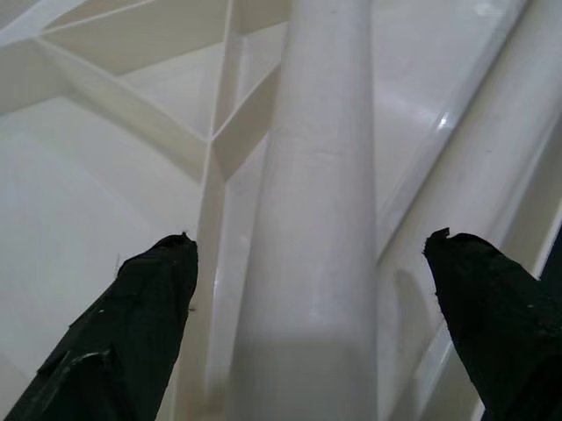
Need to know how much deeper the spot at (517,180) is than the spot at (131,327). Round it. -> 7 cm
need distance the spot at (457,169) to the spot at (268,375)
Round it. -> 10 cm
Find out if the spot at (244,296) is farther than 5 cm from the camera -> yes
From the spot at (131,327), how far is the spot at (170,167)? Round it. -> 11 cm
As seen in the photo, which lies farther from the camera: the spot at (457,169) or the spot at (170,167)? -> the spot at (170,167)
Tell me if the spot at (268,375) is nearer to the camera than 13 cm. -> yes
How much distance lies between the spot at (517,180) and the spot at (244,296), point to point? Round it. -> 11 cm
